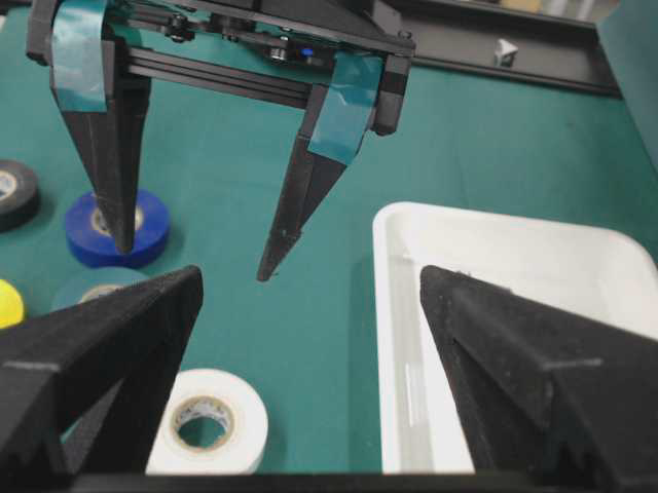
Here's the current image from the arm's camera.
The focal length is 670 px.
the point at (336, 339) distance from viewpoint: 46.0 centimetres
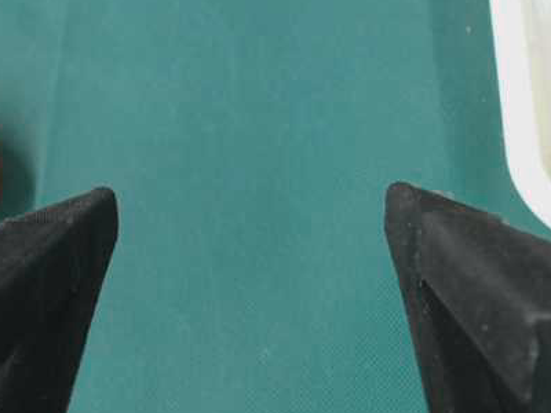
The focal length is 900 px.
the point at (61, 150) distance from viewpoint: 32.1 centimetres
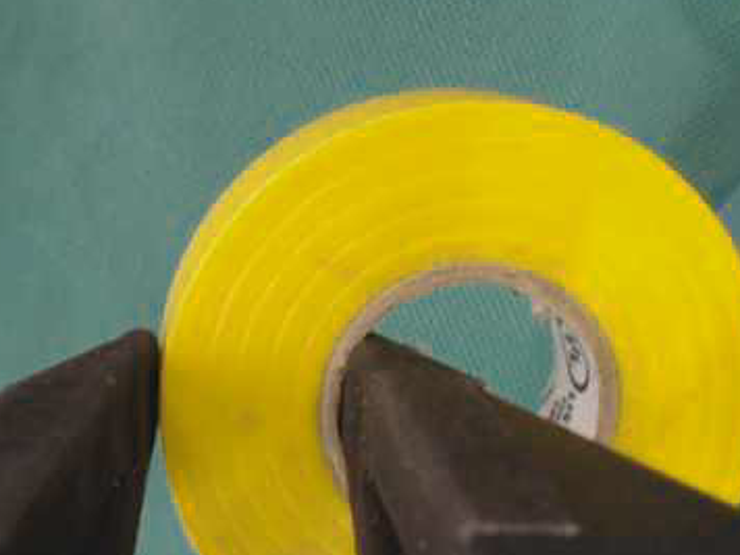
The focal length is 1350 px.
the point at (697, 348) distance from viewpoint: 15.3 centimetres
